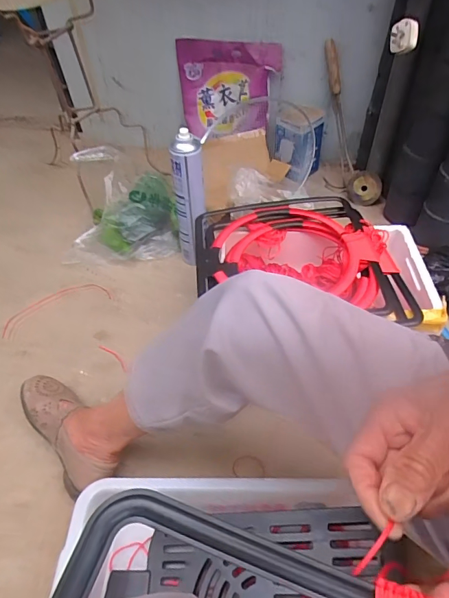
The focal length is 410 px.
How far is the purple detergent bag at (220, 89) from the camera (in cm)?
117.2
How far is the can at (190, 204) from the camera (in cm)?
90.5
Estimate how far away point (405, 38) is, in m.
0.68
